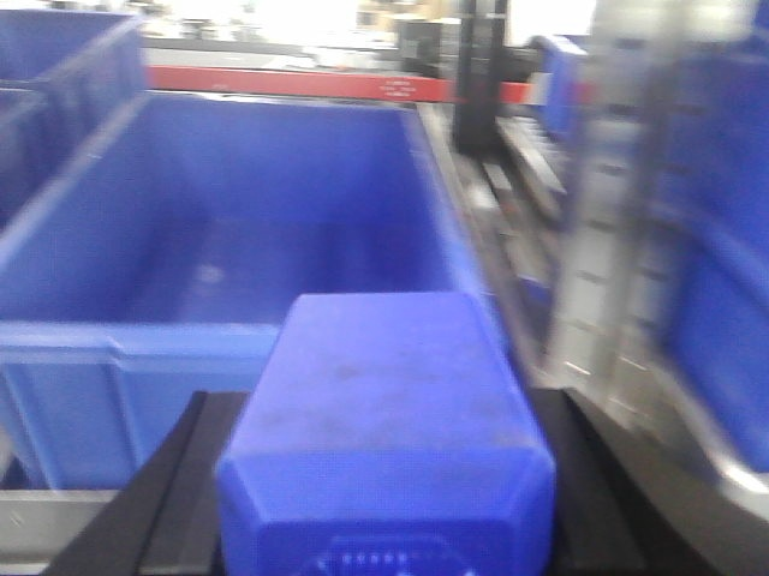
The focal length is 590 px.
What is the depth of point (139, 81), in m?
1.095
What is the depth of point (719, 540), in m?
0.067
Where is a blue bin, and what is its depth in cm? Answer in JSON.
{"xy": [156, 267], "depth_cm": 71.9}
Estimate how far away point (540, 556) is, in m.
0.071
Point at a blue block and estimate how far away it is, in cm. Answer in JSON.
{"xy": [388, 453], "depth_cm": 7.0}
